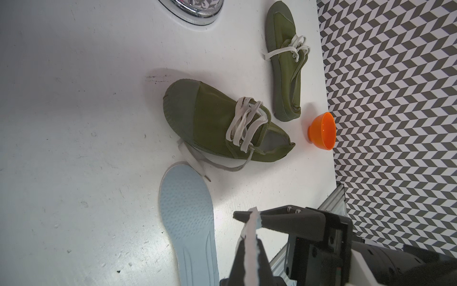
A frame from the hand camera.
Gripper needs to face the pale blue insole at pixel 251,237. What's the shift across and up/down? -> 0.3 inches right, 0.3 inches up
In camera terms, does the TCP go up or down to point at the olive shoe at pixel 217,124? -> up
Tell me whether the olive shoe at pixel 217,124 is left or right of the end effector. -> left
I need the approach-axis distance from the fingertips to the olive shoe at pixel 217,124. -> 6.4 inches
Depth to the pale blue insole at pixel 251,237, please. -> 3.5 inches
